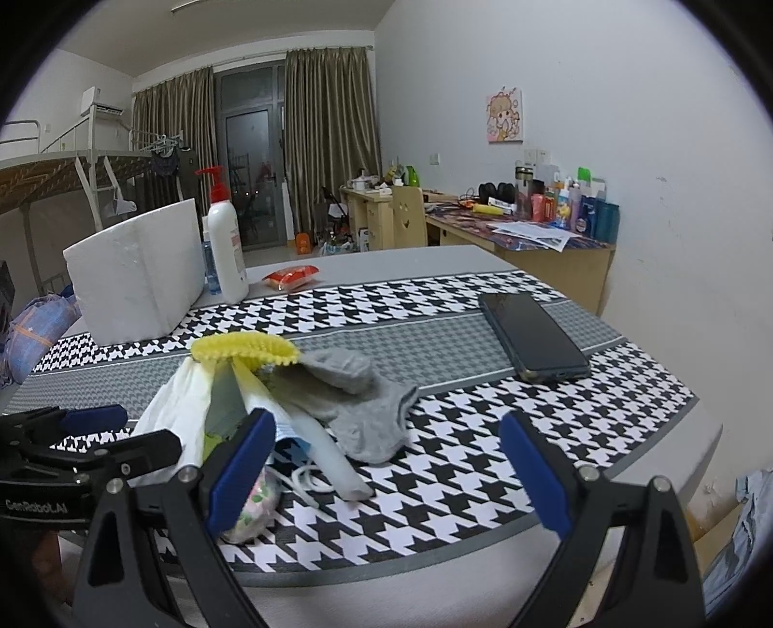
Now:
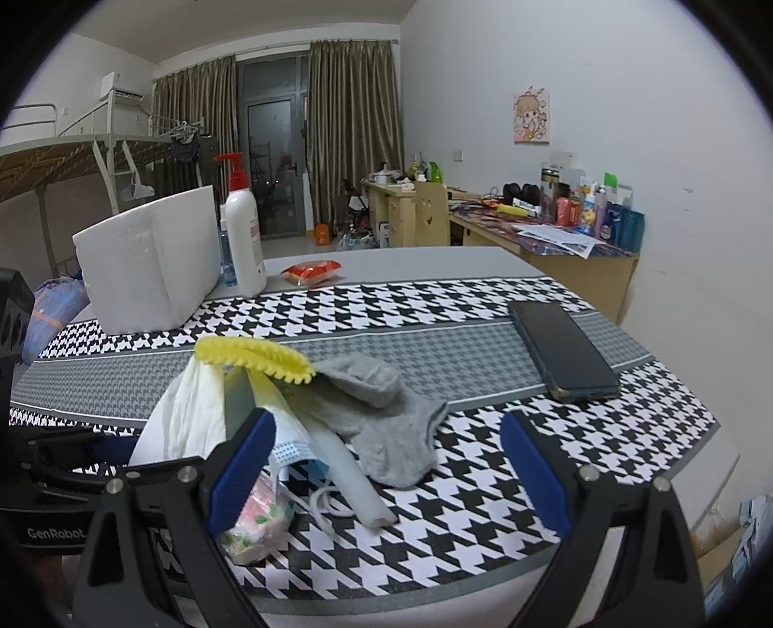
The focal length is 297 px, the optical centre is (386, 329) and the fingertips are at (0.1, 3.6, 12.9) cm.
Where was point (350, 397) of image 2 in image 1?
[327, 385]
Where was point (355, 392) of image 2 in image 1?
[332, 380]
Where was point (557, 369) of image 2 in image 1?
[527, 354]
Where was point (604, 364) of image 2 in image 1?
[574, 347]
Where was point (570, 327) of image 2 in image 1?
[540, 315]
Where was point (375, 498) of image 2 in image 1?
[353, 475]
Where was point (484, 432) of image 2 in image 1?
[455, 413]
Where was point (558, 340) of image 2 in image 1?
[529, 328]
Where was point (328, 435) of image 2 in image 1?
[308, 419]
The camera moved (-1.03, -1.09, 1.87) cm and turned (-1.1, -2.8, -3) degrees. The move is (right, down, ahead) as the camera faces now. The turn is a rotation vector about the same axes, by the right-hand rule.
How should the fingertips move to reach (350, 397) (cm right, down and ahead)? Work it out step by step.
In image 1: (327, 385)
Lens distortion: small
Without the rotation = (327, 385) rotated by (1.1, 2.8, 3) degrees = (339, 376)
Shift in y = 376 − 397 = -21 px
Pixels from centre = 376 − 329 = 47 px
Depth = (focal length × move down − pixels from centre × move ahead) / shift = (297 × (-1.09) − 47 × 1.87) / (-21) = (-323.73 − 87.89) / (-21) = -411.62 / (-21) = 19.6 cm
Right of the camera = (x − centre x) × depth / focal length = (350 − 386) × 19.6 / 297 = -2.4 cm
Down from the camera = (y − centre y) × depth / focal length = (397 − 329) × 19.6 / 297 = 4.5 cm
From the fingertips = (right, down, depth) − fingertips = (-2.4, 4.5, 19.6) − (0.1, 3.6, 12.9) = (-2.5, 0.9, 6.7) cm
Between the fingers? no
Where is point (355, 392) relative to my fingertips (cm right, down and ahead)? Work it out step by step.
In image 1: (332, 380)
Lens distortion: small
Without the rotation = (332, 380) rotated by (1.1, 2.8, 3) degrees = (345, 371)
Shift in y = 371 − 392 = -21 px
Pixels from centre = 371 − 329 = 42 px
Depth = (focal length × move down − pixels from centre × move ahead) / shift = (297 × (-1.09) − 42 × 1.87) / (-21) = (-323.73 − 78.54) / (-21) = -402.27 / (-21) = 19.2 cm
Right of the camera = (x − centre x) × depth / focal length = (355 − 386) × 19.2 / 297 = -2.0 cm
Down from the camera = (y − centre y) × depth / focal length = (392 − 329) × 19.2 / 297 = 4.1 cm
From the fingertips = (right, down, depth) − fingertips = (-2.0, 4.1, 19.2) − (0.1, 3.6, 12.9) = (-2.1, 0.5, 6.3) cm
Between the fingers? no
